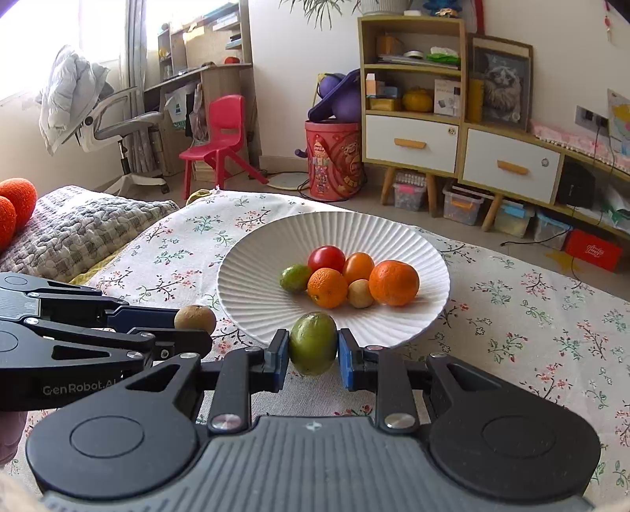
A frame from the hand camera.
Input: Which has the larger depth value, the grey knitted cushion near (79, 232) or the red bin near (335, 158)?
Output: The red bin is the more distant one.
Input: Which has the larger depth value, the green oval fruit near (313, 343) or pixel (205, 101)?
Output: Pixel (205, 101) is the more distant one.
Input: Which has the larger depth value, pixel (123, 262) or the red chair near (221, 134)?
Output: The red chair near (221, 134) is the more distant one.
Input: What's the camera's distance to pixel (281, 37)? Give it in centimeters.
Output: About 118.4 centimeters from the camera.
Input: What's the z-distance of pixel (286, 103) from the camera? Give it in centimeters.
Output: Depth: 141.0 centimeters.
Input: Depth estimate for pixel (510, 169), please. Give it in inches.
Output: The depth is 31.5 inches.
